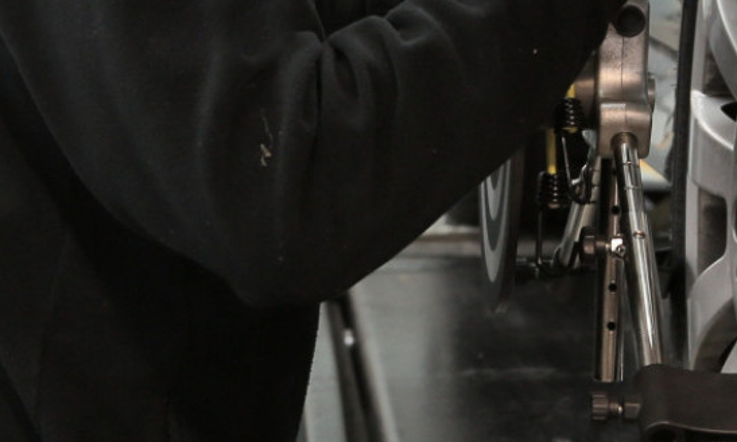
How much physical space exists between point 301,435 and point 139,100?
5.05 ft

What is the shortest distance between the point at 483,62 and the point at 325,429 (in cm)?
144

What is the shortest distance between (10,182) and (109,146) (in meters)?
0.13

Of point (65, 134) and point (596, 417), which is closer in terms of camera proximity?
point (65, 134)

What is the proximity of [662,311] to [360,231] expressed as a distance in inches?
16.1

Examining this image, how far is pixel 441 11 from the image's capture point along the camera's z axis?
0.96 m

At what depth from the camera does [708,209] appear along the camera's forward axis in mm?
1484

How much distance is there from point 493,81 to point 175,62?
0.19 meters

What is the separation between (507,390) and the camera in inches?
97.4

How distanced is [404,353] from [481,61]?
1732 millimetres

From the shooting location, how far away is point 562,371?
2.56 m

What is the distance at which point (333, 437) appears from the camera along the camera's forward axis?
230cm

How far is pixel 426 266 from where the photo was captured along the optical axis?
10.7 feet

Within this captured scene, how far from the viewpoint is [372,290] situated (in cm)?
304

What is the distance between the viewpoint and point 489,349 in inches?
105

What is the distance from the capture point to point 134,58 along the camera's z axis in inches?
35.7

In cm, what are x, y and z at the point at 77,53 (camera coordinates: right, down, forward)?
(-16, -10, 93)

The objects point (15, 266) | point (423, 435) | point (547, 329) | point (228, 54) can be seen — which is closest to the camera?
point (228, 54)

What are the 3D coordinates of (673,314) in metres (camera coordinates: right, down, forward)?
(0.32, 0.10, 1.69)

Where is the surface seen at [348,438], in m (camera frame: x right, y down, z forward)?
(-0.03, 0.30, 2.32)

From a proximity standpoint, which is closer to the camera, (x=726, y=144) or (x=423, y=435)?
(x=726, y=144)

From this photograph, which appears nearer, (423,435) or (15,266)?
(15,266)

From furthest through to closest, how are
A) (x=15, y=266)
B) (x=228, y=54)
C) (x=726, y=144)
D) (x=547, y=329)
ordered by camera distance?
(x=547, y=329) → (x=726, y=144) → (x=15, y=266) → (x=228, y=54)
